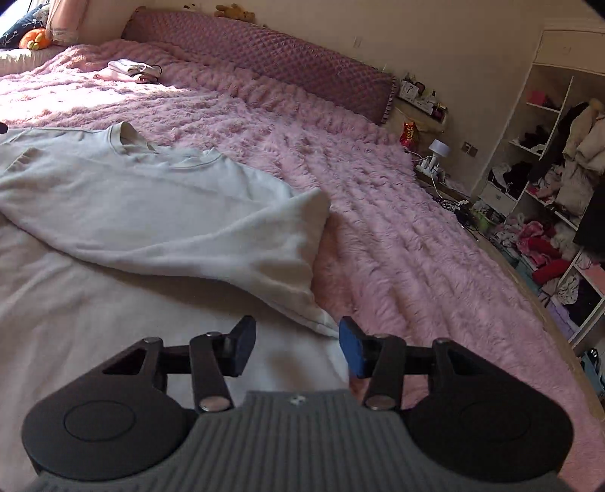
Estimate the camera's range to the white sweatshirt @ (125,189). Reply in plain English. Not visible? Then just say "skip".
The camera is 24.6 cm from the white sweatshirt @ (125,189).
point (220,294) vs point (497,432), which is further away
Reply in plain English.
Point (220,294) sits farther back.
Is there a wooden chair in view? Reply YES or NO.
NO
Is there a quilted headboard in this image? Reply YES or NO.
YES
